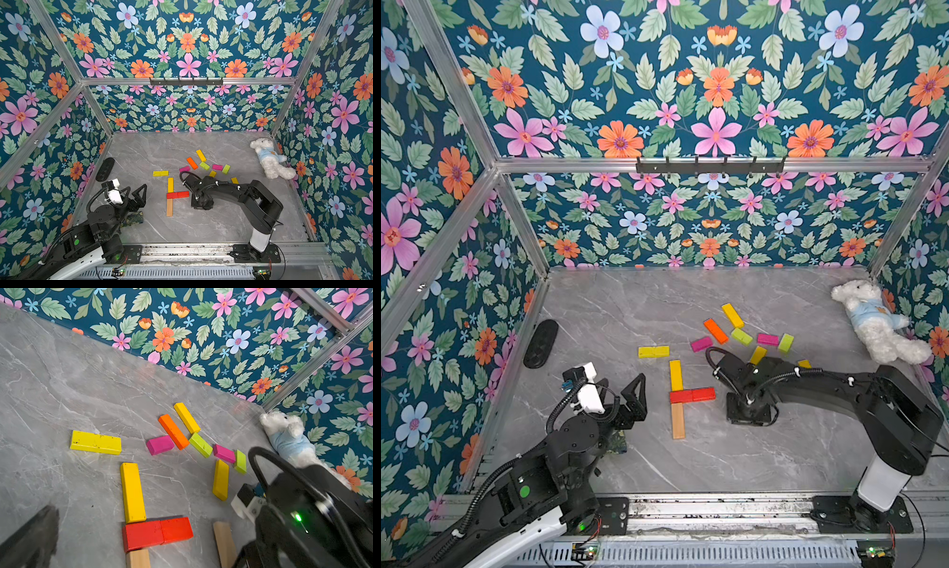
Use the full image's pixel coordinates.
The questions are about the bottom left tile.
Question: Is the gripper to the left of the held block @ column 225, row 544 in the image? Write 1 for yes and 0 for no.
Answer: 1

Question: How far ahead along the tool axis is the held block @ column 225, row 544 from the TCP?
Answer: 15.2 cm

